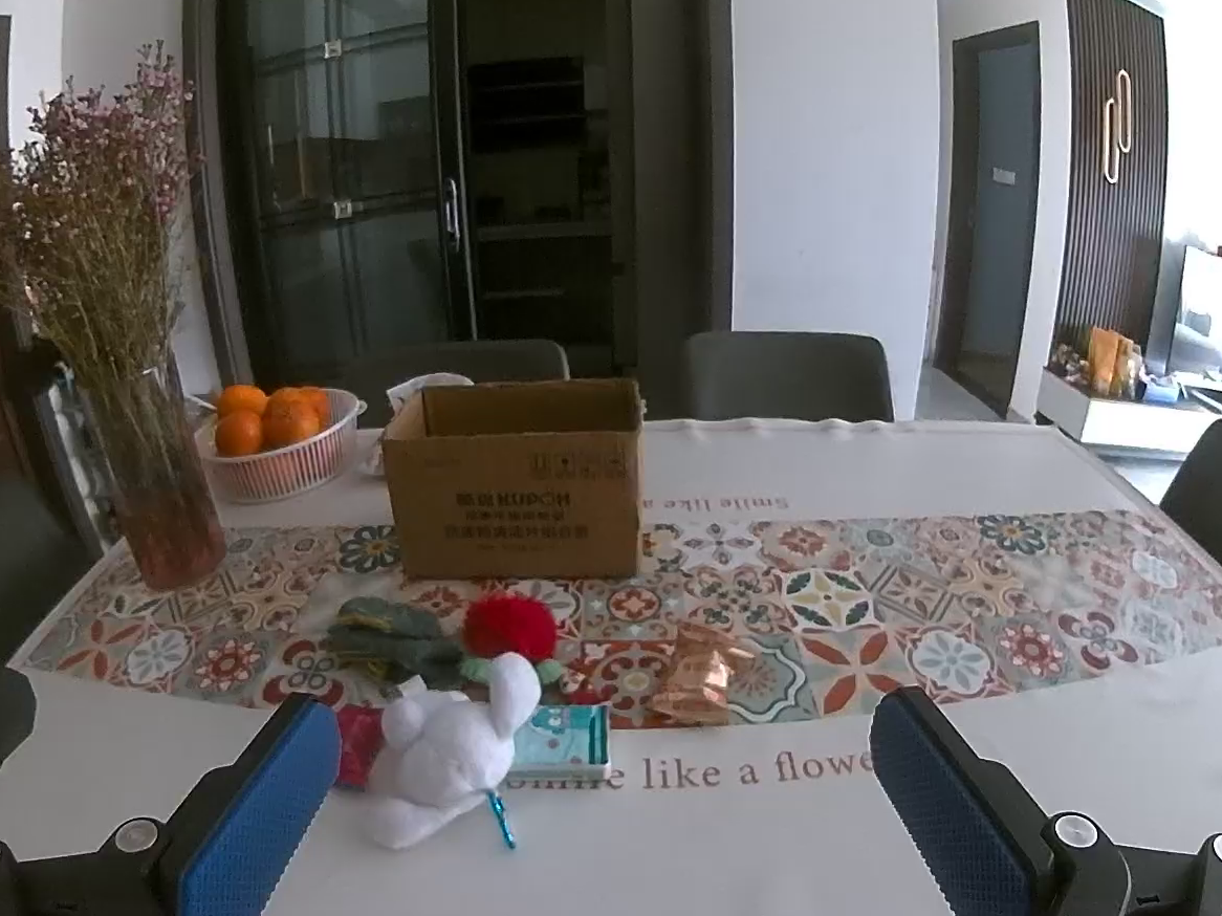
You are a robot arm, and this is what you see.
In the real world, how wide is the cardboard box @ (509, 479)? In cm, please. About 22.9 centimeters, judging by the image.
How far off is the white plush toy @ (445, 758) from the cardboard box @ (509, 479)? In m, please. About 0.266 meters.
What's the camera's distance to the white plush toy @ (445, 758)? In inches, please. It's 14.4 inches away.
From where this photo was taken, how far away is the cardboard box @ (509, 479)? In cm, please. Maybe 56.4 centimeters.
